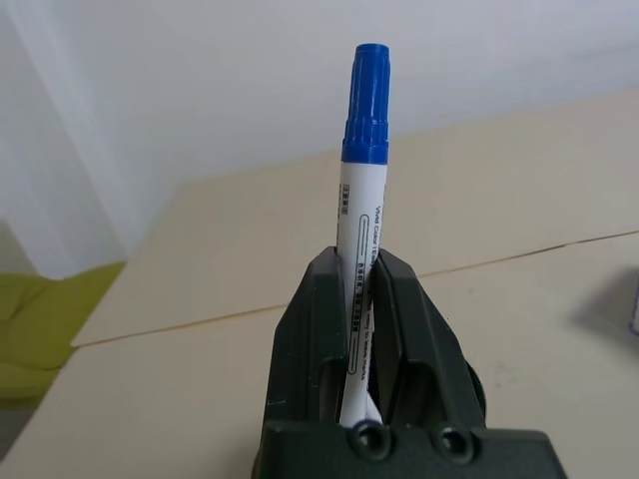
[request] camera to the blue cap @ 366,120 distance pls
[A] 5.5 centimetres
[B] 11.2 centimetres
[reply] B
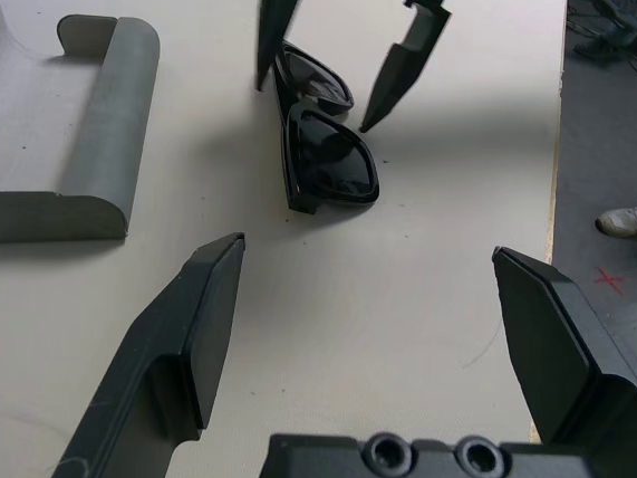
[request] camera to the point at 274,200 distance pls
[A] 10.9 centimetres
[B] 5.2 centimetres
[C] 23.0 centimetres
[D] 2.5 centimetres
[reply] C
